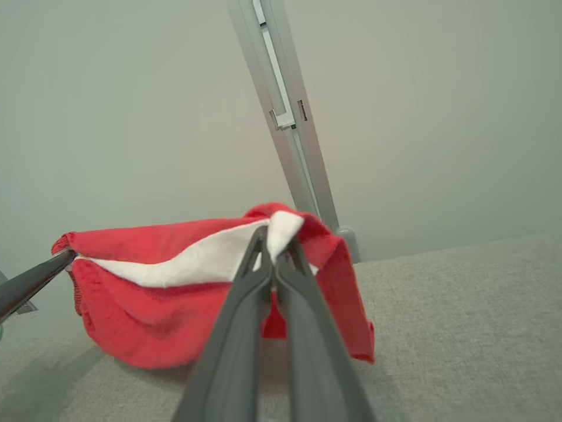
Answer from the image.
<question>The point at (98, 53) or the point at (4, 224): which one is nearer the camera?</question>
<answer>point at (98, 53)</answer>
<question>Need to know if the point at (191, 174) is further from the camera than the point at (0, 215). Yes or no?</question>
<answer>No.</answer>
<question>distance the point at (191, 174) and the point at (371, 225)
In centimeters, please. Number only.</question>
<answer>37.4</answer>
<question>Is the point at (2, 173) nearer than 30 cm to the camera or not? Yes or no?</question>
<answer>No.</answer>
